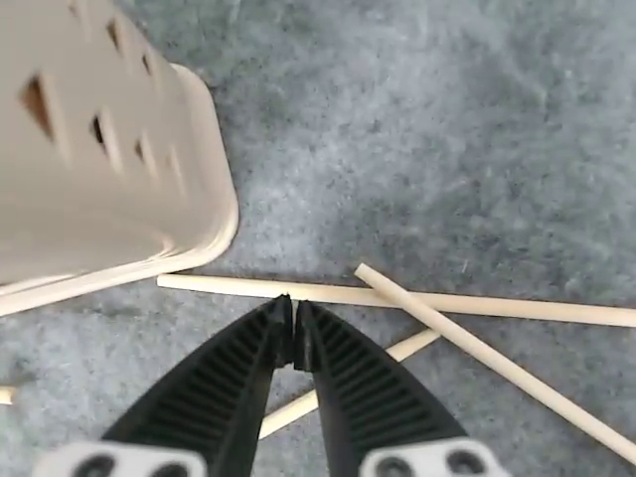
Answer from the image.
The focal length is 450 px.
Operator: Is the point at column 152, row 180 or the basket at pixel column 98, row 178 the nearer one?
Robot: basket at pixel column 98, row 178
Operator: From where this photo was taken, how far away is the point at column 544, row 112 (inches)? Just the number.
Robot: 5.8
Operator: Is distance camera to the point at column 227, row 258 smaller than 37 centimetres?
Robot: yep
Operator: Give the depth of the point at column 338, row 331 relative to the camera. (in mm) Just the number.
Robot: 113
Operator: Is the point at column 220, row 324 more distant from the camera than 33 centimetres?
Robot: nope
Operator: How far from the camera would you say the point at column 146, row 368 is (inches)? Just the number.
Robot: 6.3
